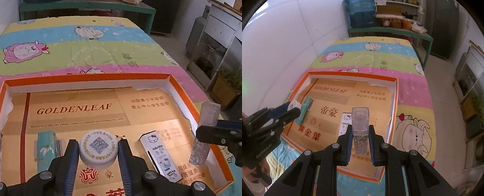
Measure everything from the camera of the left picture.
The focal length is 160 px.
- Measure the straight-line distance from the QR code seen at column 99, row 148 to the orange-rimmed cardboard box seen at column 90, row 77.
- About 0.164 meters apart.
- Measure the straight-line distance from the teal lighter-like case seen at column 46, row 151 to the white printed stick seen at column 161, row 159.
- About 0.139 meters apart.
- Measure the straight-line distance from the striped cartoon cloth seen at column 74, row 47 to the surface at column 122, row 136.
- About 0.270 meters apart.
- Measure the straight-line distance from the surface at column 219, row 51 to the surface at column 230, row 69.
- About 0.192 meters apart.
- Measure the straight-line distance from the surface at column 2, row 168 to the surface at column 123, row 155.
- About 0.152 meters apart.
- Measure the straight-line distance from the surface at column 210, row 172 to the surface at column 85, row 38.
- About 0.425 meters apart.
